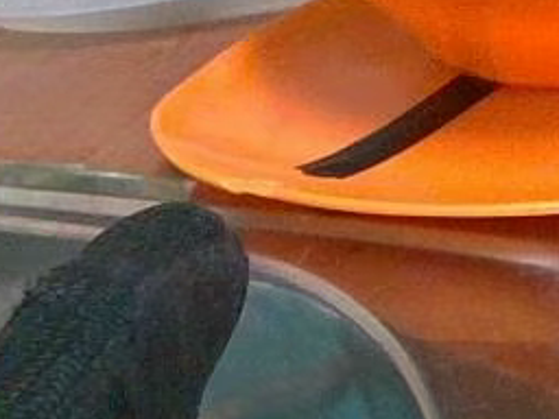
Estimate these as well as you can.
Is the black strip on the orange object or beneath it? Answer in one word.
On
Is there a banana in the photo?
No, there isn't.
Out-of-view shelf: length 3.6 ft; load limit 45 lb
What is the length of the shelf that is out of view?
3.6 ft
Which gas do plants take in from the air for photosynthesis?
Carbon dioxide
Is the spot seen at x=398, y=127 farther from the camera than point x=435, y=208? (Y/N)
Y
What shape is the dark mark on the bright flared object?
A narrow, slightly curved strip
